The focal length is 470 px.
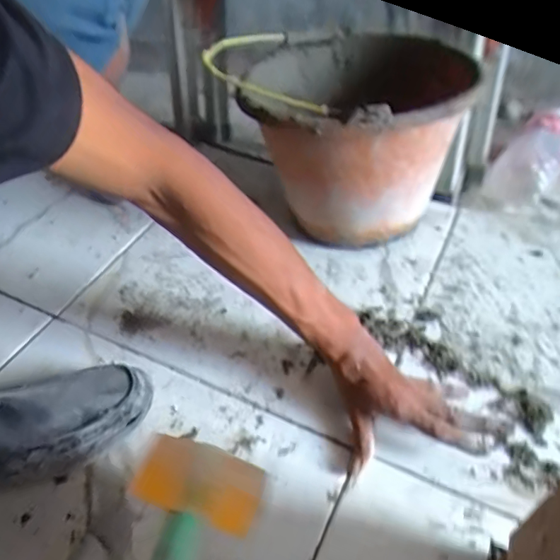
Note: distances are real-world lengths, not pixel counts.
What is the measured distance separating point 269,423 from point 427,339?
7.75 inches

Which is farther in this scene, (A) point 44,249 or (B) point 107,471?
(A) point 44,249

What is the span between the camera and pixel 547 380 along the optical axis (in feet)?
1.54

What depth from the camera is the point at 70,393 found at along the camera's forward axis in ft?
1.45

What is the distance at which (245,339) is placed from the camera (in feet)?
1.77

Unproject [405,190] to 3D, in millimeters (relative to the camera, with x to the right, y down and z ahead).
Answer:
(143, -102, 531)

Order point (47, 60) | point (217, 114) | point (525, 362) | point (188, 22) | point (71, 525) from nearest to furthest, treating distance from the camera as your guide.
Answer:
point (47, 60) → point (71, 525) → point (525, 362) → point (188, 22) → point (217, 114)

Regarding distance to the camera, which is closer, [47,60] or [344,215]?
[47,60]

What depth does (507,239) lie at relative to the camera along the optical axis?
59.8 centimetres

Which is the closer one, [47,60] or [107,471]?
[47,60]

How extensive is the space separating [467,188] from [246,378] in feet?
1.55

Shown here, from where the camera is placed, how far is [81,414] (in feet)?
1.39

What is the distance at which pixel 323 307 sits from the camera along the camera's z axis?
0.43 m

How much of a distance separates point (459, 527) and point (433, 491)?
3.3 centimetres

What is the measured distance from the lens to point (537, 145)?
69.7 cm

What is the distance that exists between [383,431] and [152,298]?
322 millimetres

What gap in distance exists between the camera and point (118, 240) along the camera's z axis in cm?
66.9

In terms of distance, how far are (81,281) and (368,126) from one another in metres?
0.42

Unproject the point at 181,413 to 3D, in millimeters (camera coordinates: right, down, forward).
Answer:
(-102, 137, 481)

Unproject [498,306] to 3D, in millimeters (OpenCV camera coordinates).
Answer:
(255, 31, 544)

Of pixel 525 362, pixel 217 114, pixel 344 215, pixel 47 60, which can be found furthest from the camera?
pixel 217 114

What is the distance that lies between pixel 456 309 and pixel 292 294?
0.24 m

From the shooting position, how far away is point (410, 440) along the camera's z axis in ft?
1.44
